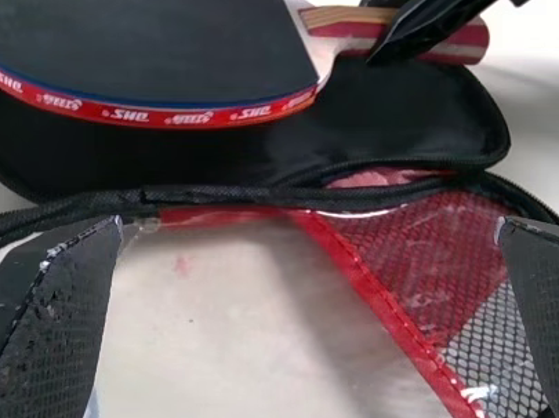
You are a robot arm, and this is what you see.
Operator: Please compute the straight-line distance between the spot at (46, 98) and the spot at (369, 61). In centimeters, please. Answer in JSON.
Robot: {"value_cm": 15}
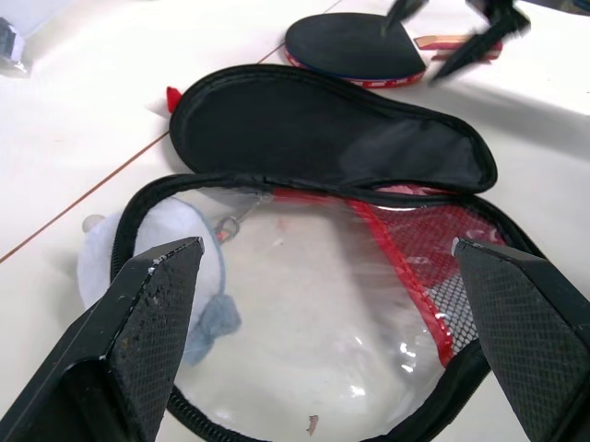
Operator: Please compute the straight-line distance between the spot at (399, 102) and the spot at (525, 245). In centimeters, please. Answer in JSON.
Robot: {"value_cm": 17}
